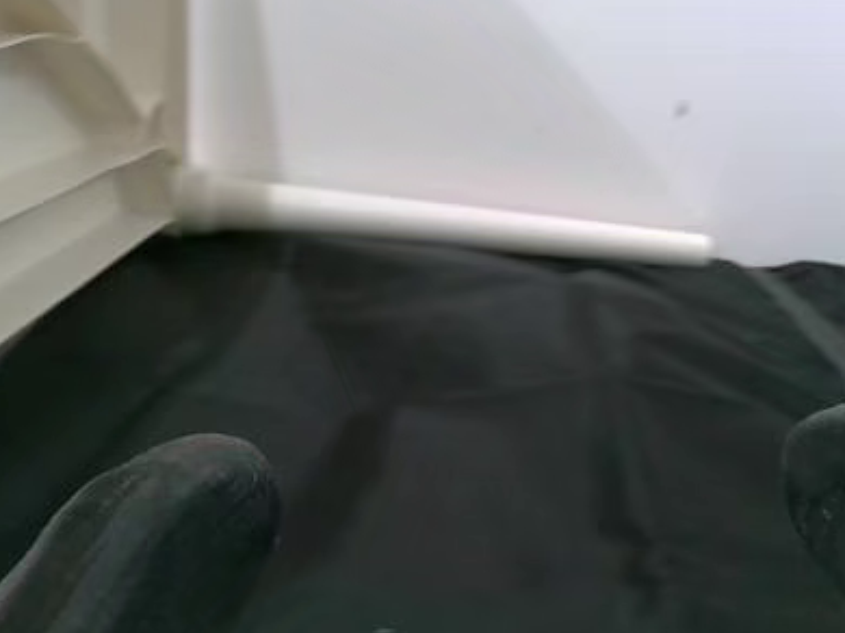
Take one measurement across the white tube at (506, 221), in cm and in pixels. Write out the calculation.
Physical span ≈ 40.8 cm
Edge pixels: (178, 199), (708, 236)
Span in pixels = √((708 − 178)² + (236 − 199)²) = 531 px
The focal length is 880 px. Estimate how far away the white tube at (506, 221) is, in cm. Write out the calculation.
Depth = focal length × physical span / span in pixels = 880 × 40.8 / 531 = 67.6 cm
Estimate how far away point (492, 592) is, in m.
0.261
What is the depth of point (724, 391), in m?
0.422
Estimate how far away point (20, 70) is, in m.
0.444
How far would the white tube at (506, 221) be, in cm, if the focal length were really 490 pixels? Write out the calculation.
Depth = focal length × physical span / span in pixels = 490 × 40.8 / 531 = 37.6 cm
